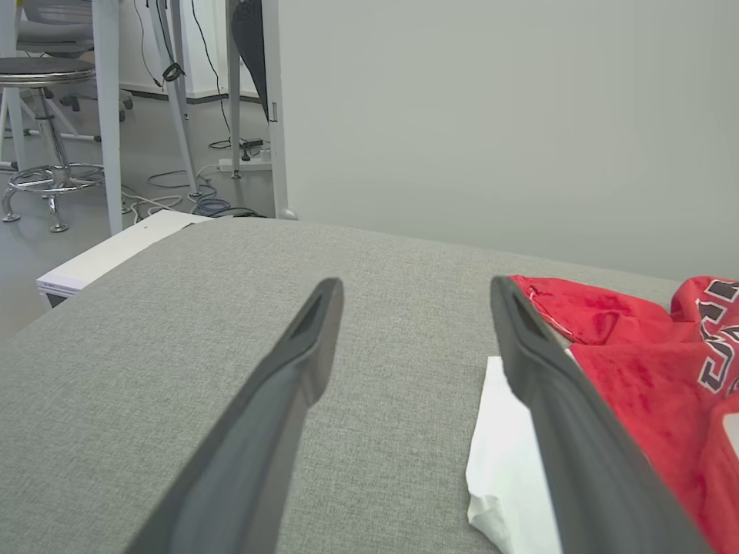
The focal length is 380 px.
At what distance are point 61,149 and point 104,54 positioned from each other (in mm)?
502

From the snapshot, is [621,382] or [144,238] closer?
[621,382]

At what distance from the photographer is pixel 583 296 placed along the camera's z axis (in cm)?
34.4

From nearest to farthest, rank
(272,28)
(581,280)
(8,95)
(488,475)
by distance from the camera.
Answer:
(488,475) → (581,280) → (272,28) → (8,95)

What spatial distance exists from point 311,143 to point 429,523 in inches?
26.06

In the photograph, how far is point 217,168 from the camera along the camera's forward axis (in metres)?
1.767

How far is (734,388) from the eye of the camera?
0.238 m

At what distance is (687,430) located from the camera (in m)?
0.236

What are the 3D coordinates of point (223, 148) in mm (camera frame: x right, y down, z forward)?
(-768, -686, 2021)

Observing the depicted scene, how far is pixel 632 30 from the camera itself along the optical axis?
18.86 inches

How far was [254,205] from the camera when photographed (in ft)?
4.793

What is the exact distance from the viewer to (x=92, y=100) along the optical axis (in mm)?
2252

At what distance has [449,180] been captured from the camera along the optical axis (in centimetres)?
67.6

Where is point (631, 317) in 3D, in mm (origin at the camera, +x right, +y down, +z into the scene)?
(223, 35, 302)

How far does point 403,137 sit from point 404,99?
0.063 metres

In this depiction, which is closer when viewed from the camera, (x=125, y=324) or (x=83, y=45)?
(x=125, y=324)

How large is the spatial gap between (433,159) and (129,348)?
540 millimetres

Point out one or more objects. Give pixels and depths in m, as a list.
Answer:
- garment (680,368): 0.238 m
- stool (25,74): 0.961 m
